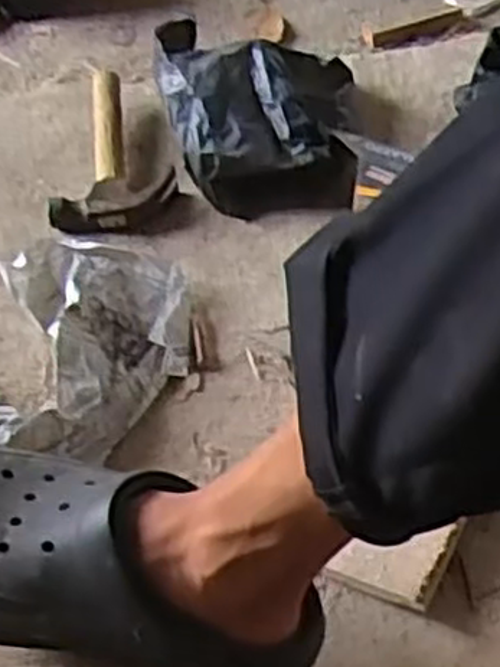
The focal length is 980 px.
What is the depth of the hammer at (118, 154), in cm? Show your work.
Edges: (95, 70), (95, 237)
Real span across the line of sight ≈ 17.5 cm
Span in pixels = 237 - 70 = 167 px
Depth = focal length · real span / span in pixels = 980 · 17.5 / 167 = 102.7 cm
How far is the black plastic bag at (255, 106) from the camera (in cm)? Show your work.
Edges: (255, 40), (255, 219)
Real span across the line of sight ≈ 18.7 cm
Span in pixels = 219 - 40 = 179 px
Depth = focal length · real span / span in pixels = 980 · 18.7 / 179 = 102.4 cm
